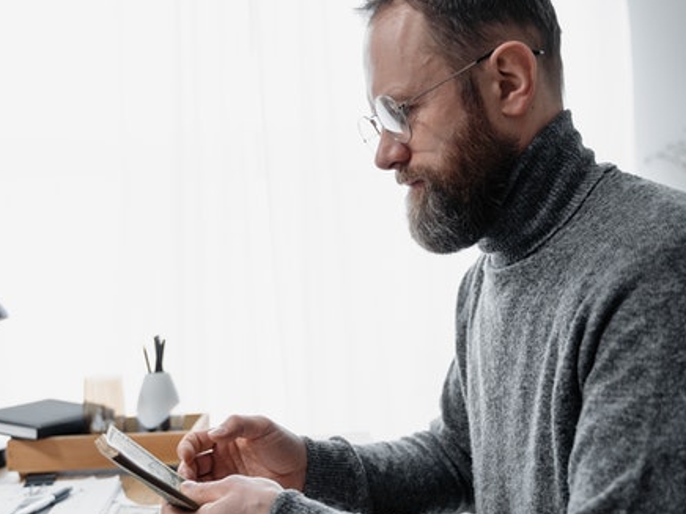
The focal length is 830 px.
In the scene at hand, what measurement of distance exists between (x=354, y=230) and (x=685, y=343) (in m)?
2.15

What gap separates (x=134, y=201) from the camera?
275cm

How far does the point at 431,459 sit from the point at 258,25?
6.49ft

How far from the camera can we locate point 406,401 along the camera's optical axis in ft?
9.40

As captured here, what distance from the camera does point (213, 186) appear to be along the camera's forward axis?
2.80 m

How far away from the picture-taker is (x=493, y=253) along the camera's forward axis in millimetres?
1059

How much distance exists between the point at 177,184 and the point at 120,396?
1258 millimetres

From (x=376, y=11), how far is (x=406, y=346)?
192cm

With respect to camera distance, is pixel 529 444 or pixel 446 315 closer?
pixel 529 444

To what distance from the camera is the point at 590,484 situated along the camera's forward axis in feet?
2.32

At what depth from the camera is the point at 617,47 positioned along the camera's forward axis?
2.97 metres

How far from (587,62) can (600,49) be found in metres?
0.06

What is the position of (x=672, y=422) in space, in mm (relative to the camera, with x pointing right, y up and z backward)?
(264, -132, -683)

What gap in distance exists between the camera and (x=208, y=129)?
9.21 ft

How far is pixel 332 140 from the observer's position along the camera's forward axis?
281 cm

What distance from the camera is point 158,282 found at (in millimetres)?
2754

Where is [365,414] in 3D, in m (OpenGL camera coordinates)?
(0.08, -0.53, -2.83)

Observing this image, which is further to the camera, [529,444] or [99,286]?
[99,286]

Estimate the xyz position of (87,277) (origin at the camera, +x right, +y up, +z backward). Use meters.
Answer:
(-0.86, -0.07, -2.74)

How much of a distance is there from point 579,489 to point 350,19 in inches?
92.9

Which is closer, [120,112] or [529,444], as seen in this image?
[529,444]
